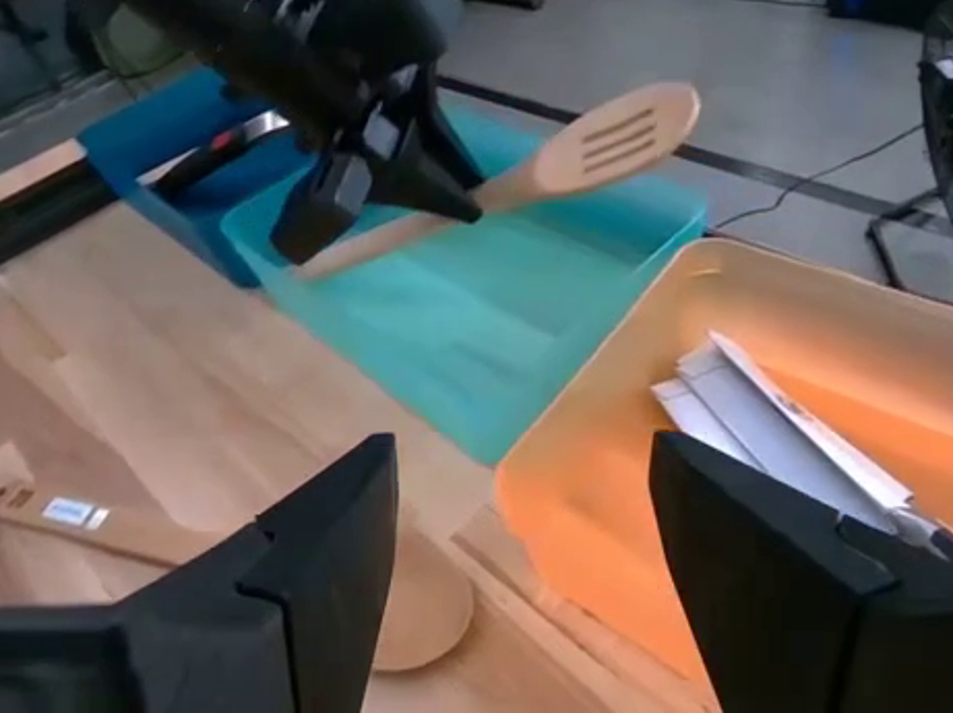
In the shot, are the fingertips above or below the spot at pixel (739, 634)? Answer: above
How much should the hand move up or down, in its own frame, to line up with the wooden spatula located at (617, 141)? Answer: up: 3.7 centimeters
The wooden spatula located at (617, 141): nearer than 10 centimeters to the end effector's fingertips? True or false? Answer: false
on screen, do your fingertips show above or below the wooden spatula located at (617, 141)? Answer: below
